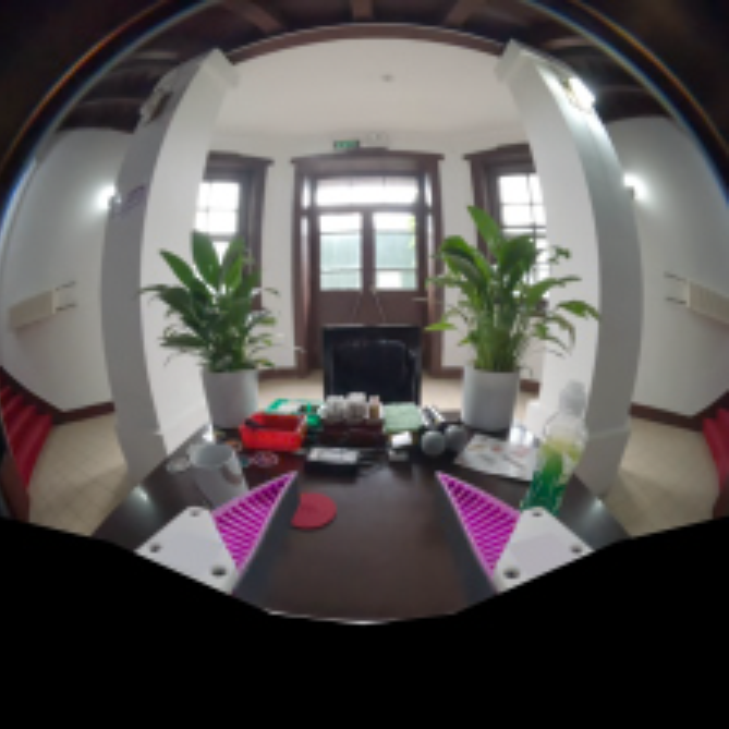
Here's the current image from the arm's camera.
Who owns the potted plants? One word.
Unknown
Could you tell me how far apart the dark table at column 374, row 563 and point column 420, row 312 really are, in centimeters?
approx 369.1 cm
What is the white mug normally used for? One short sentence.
It is used for drinking beverages.
Looking from the camera, how much further away is point column 135, row 286 than the bottle at column 560, row 459, in centimeters?
Something like 67.4 cm.
the depth at point column 420, row 286, in centimeters?
Looks like 366.7 cm.
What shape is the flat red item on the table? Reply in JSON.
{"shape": "round"}
ok so the dark table at column 374, row 563 and point column 403, row 439, which one is further away from the camera in this shot
Point column 403, row 439 is deeper.
